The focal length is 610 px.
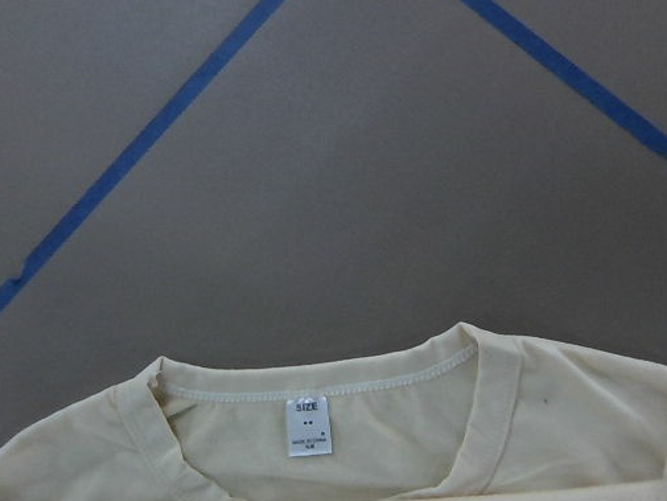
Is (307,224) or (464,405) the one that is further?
(307,224)

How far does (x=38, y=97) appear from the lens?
33.3 centimetres

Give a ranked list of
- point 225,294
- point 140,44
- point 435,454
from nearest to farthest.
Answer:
point 435,454 < point 225,294 < point 140,44

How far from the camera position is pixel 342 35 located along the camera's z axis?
1.038 ft

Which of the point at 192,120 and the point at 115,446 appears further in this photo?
the point at 192,120

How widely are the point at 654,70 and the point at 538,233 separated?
3.75 inches

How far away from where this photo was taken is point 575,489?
0.893 feet

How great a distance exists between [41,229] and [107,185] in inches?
1.65

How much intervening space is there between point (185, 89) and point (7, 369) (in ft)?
0.566

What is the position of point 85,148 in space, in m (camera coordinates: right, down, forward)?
(-0.132, -0.054, 0.325)

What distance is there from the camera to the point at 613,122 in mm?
292

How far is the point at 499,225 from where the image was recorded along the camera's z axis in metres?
0.293

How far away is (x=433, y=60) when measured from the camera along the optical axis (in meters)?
0.308

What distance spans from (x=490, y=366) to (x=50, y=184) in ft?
0.799

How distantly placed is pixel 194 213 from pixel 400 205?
0.344 ft

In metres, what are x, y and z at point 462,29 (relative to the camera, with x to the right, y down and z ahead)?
(0.065, -0.110, 0.308)

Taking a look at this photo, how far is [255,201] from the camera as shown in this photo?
0.310 metres

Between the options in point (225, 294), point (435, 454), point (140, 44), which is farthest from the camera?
point (140, 44)

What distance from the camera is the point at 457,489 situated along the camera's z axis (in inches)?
10.97

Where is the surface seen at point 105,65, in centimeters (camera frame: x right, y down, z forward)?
(-12.4, -10.0, 33.1)

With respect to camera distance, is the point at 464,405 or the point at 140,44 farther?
the point at 140,44

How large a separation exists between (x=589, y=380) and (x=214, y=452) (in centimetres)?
17.9

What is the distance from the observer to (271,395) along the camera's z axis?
295 mm
